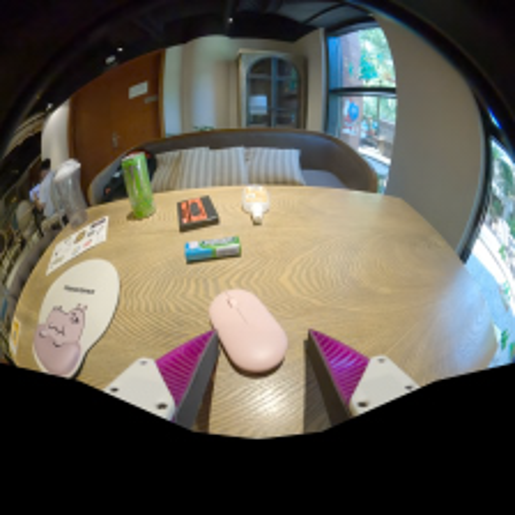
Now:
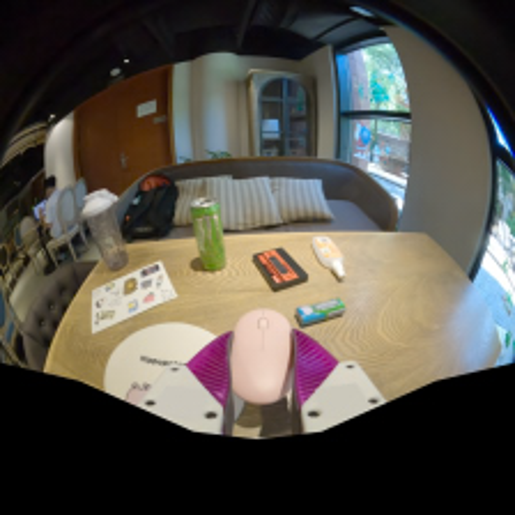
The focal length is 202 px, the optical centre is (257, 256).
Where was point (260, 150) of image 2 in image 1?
[247, 125]
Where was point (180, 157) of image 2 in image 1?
[168, 133]
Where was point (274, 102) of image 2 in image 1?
[263, 79]
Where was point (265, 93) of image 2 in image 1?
[253, 71]
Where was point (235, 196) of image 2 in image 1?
[207, 165]
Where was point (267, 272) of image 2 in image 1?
[181, 215]
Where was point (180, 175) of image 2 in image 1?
[160, 149]
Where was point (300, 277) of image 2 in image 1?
[209, 218]
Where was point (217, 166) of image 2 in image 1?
[195, 139]
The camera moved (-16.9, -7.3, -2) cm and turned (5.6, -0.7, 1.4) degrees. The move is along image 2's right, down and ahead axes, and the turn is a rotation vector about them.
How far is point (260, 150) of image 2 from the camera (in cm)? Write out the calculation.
Same point in image 1: (247, 125)
Lens distortion: too large to triangulate
Depth by eye ~ 222.0 cm
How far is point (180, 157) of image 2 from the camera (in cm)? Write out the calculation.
Same point in image 1: (168, 133)
Lens distortion: too large to triangulate
Depth by eye ~ 241.4 cm
